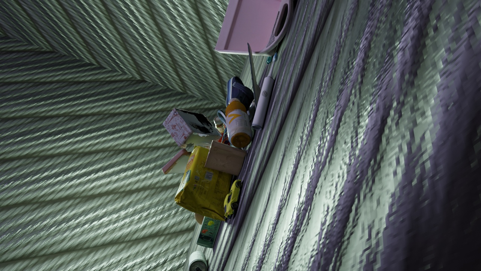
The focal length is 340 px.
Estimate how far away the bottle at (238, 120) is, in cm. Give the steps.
Edge pixels: (234, 98), (242, 148)
Actual span across the view: about 14.7 cm
Span in the image = sqrt((242 - 234)^2 + (148 - 98)^2) = 51 px
Depth = focal length * actual span / span in the image = 340 * 14.7 / 51 = 98.0 cm
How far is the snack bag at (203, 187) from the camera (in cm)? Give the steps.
Edge pixels: (207, 148), (186, 209)
Actual span across the view: about 19.5 cm
Span in the image = sqrt((207 - 186)^2 + (209 - 148)^2) = 65 px
Depth = focal length * actual span / span in the image = 340 * 19.5 / 65 = 102.0 cm
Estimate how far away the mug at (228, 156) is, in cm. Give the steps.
Edge pixels: (208, 153), (243, 164)
Actual span across the view: about 10.6 cm
Span in the image = sqrt((243 - 208)^2 + (164 - 153)^2) = 37 px
Depth = focal length * actual span / span in the image = 340 * 10.6 / 37 = 97.4 cm
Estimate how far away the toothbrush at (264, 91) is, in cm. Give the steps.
Edge pixels: (275, 52), (256, 130)
Actual span across the view: about 20.0 cm
Span in the image = sqrt((275 - 256)^2 + (130 - 52)^2) = 80 px
Depth = focal length * actual span / span in the image = 340 * 20.0 / 80 = 85.0 cm
